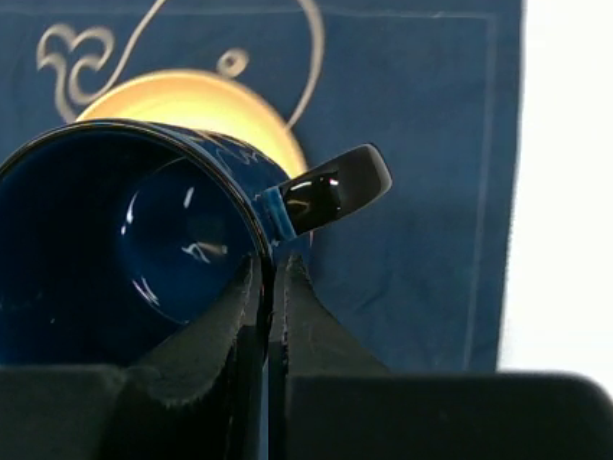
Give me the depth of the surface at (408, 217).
358 millimetres
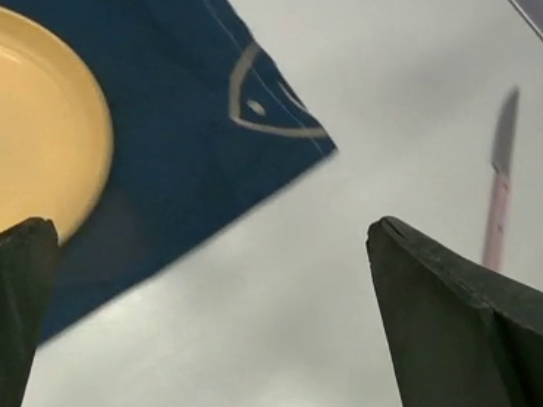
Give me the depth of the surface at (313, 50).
505 millimetres
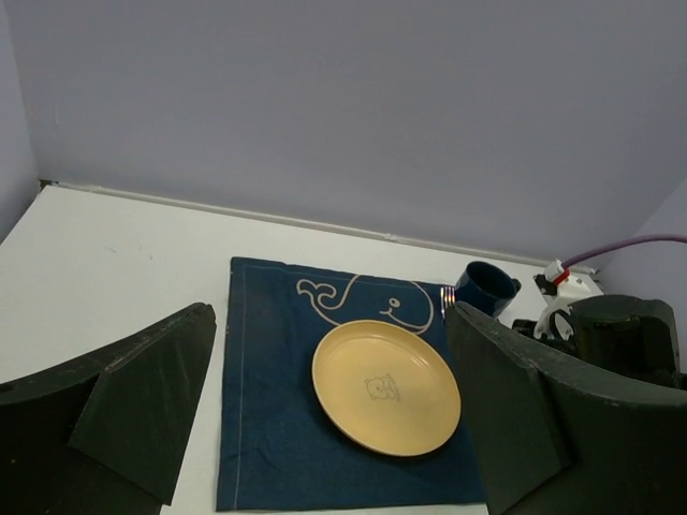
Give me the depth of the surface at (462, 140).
736 millimetres
